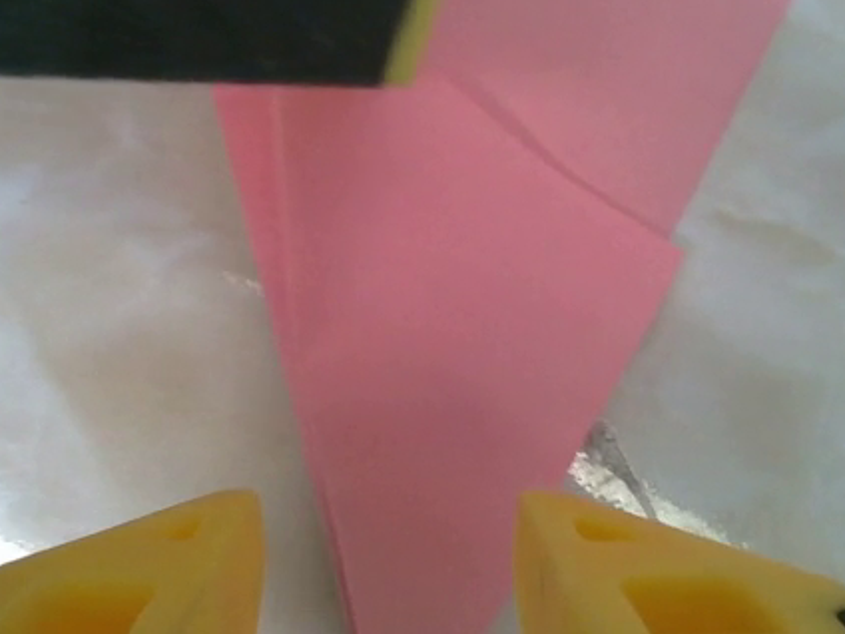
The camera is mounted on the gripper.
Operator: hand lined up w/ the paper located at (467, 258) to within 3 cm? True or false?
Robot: True
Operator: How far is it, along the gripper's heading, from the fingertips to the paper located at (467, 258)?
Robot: Approx. 4.2 cm
